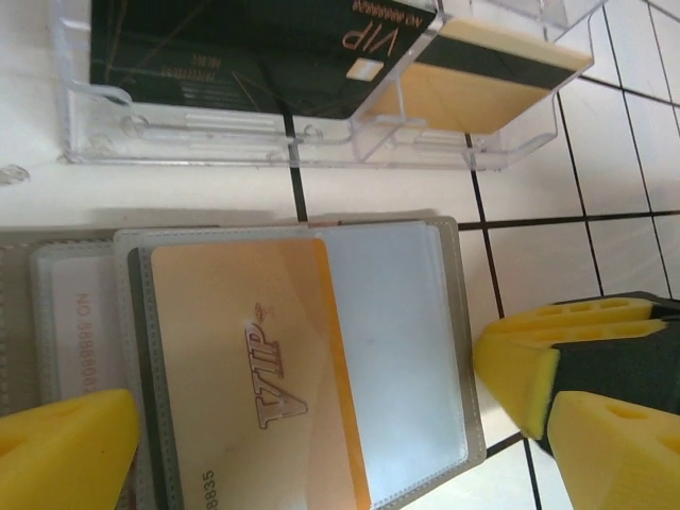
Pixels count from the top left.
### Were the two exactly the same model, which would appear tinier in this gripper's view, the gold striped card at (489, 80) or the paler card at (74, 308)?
The gold striped card

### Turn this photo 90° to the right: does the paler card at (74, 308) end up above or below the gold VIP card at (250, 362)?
Above

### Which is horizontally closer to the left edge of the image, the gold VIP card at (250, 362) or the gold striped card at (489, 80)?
The gold VIP card

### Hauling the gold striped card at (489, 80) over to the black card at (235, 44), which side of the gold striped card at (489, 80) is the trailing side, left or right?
Right

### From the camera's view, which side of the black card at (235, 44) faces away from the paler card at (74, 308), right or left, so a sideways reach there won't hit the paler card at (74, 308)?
Right

